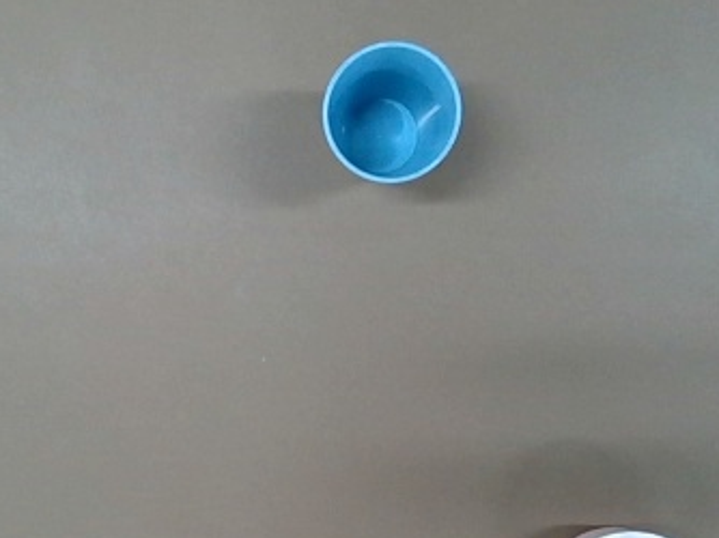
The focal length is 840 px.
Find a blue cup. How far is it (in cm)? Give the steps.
Location: (395, 108)
Edge pixels: (323, 111), (461, 111)
Size in the image = 461 - 323 = 138 px
Actual size ≈ 8.7 cm
Distance from the camera = focal length × actual size / size in the image = 840 × 8.7 / 138 = 53.0 cm
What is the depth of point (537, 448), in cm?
62.6
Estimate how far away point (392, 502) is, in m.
0.64
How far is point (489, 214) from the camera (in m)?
0.60
